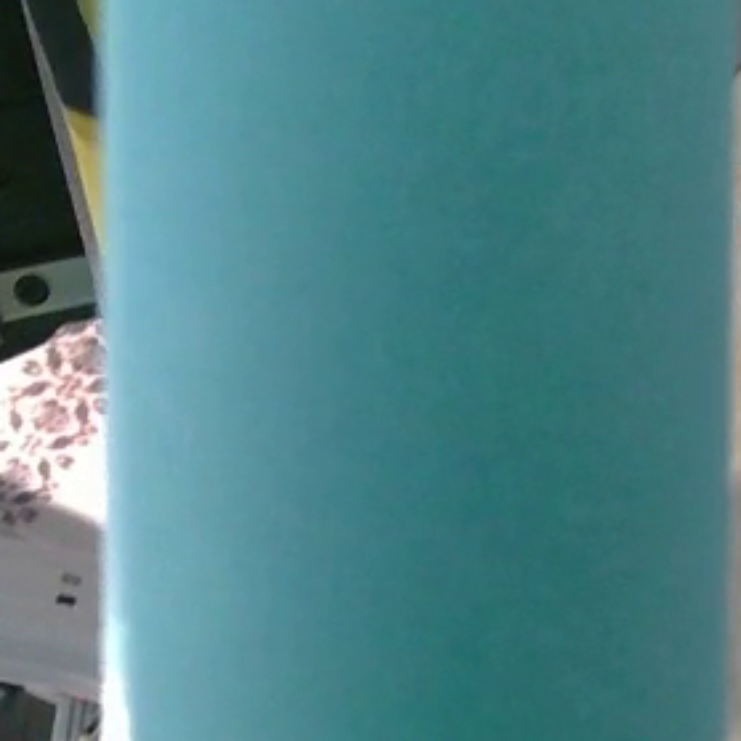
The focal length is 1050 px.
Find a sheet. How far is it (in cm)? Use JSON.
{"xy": [410, 397], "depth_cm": 5.4}
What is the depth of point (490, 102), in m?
0.054
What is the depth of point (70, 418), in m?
0.738
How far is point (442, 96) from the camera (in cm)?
5.4
